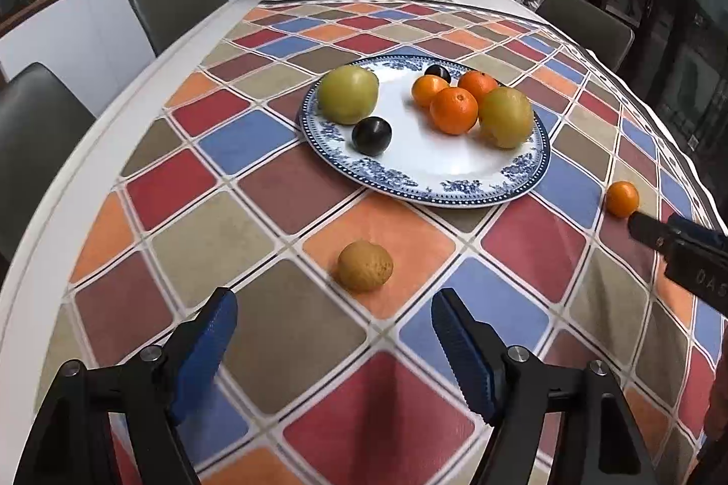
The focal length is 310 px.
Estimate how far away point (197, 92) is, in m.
0.31
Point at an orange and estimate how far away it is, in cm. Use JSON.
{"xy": [454, 109], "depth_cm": 21.7}
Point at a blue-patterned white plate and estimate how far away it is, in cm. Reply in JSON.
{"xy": [426, 165], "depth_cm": 21.4}
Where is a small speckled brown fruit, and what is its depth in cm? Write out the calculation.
Location: (364, 267)
Endpoints: (338, 258), (389, 277)
Size in the image = sqrt((389 - 338)^2 + (277 - 258)^2) = 54 px
Actual size: about 2.7 cm
Distance from the camera = focal length * actual size / size in the image = 310 * 2.7 / 54 = 15.5 cm
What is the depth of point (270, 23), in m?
0.47
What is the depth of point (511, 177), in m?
0.19
